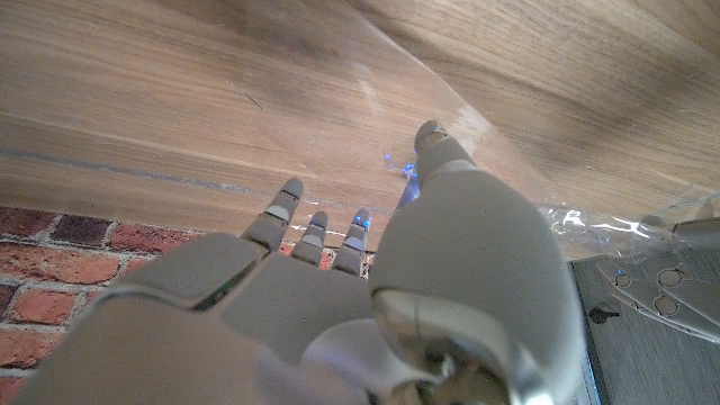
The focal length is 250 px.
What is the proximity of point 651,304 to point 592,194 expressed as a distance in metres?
0.230

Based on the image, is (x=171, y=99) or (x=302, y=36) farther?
(x=171, y=99)

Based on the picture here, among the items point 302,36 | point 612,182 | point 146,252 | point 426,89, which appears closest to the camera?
point 302,36

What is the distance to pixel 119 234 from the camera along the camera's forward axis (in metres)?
0.552

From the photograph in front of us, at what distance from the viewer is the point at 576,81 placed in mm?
210

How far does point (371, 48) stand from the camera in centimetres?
19.1

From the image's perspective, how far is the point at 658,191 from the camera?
1.220ft

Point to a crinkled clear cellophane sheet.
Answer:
(484, 134)

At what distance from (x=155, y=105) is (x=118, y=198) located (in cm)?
32.3

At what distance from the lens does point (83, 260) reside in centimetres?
51.9

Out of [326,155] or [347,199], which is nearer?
[326,155]

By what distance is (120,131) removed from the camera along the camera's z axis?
0.285 meters

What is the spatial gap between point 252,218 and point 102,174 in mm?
226

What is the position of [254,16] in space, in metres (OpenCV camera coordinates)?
(-0.075, -0.124, 0.172)

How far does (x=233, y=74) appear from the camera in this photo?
214 mm

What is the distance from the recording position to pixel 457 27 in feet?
0.573

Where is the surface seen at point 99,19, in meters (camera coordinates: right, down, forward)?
(-0.188, -0.126, 0.178)

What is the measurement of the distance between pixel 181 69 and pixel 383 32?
6.72 inches
